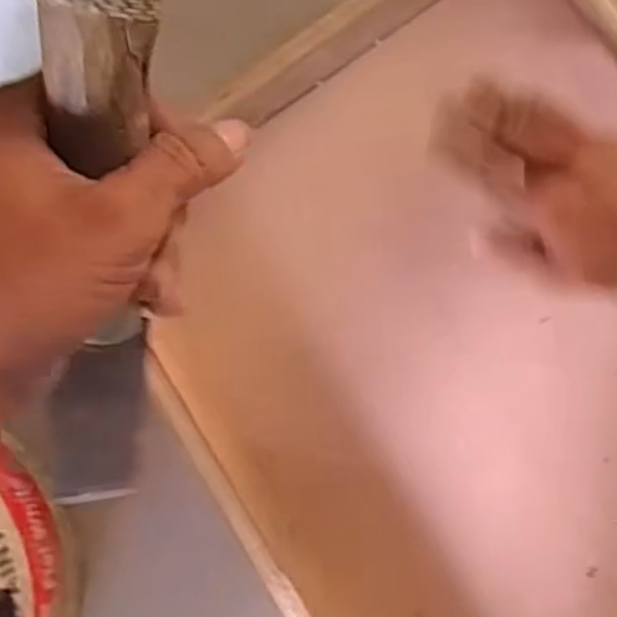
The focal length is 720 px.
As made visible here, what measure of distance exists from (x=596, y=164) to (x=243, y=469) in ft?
0.993

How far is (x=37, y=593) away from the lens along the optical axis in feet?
1.749

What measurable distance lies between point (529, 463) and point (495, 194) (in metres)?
0.188

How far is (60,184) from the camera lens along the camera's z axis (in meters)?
0.230

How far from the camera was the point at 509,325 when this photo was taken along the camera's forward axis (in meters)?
0.464

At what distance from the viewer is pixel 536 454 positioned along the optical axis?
0.457 meters

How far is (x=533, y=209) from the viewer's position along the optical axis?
0.357 m

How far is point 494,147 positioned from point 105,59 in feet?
0.777

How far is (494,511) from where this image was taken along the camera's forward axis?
47.1cm

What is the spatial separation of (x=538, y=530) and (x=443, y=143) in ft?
0.837

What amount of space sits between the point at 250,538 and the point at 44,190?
0.300m

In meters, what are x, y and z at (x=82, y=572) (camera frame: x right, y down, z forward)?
(-0.156, 0.190, 0.576)

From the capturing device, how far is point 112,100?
0.232m

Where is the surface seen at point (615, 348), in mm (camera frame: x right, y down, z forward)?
(197, 26, 434)

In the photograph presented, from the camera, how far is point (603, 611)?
448mm

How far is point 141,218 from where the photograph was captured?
0.765 ft

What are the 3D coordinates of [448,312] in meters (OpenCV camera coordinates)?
(0.099, 0.002, 0.486)
